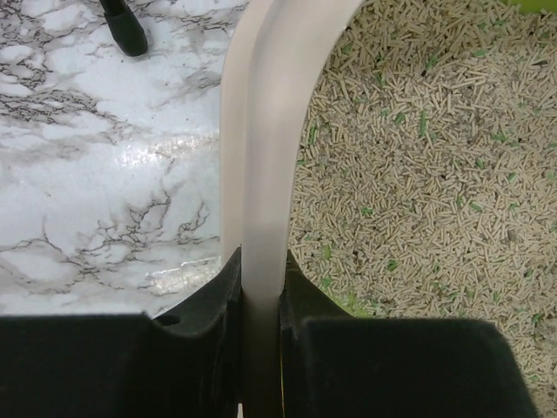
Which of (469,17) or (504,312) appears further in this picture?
(504,312)

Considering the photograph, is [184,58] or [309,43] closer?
[309,43]

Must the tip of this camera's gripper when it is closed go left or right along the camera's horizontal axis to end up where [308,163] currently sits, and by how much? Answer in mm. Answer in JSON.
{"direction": "right", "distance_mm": 23}

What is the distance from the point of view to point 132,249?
0.796 ft

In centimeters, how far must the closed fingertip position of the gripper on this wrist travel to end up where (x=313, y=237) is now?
8.0

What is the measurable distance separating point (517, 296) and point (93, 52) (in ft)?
1.104

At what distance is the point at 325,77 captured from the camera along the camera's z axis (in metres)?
0.187

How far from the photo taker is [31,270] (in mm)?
245

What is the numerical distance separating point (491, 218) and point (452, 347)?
9.07 inches

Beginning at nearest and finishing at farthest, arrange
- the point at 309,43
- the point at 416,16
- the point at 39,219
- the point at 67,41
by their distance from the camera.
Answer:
the point at 309,43 < the point at 416,16 < the point at 67,41 < the point at 39,219

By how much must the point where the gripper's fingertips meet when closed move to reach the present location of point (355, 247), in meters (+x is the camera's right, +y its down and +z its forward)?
(0.056, 0.004, 0.079)

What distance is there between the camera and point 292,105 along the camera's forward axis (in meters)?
0.085

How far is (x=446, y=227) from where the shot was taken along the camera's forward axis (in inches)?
8.88

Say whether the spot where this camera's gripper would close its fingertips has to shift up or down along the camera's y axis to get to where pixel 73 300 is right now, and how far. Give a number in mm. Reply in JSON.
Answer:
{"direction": "down", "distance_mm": 45}

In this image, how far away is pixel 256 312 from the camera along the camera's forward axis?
0.100 m

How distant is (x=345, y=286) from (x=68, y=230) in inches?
7.89

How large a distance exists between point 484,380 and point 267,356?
0.082 meters

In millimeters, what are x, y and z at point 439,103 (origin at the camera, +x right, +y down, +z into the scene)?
(94, -65, 201)

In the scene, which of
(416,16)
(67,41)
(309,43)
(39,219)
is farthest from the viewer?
(39,219)

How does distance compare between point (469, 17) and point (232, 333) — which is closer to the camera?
point (232, 333)

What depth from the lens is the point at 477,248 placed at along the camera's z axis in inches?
9.11

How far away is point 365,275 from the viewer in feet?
0.771

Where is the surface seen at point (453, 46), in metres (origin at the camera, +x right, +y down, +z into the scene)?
(0.099, -0.095, 0.193)

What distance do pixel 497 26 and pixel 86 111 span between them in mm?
259

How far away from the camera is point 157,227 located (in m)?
0.239

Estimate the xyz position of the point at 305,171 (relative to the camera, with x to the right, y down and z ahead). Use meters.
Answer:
(0.015, -0.026, 0.208)

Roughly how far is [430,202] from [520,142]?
0.066 m
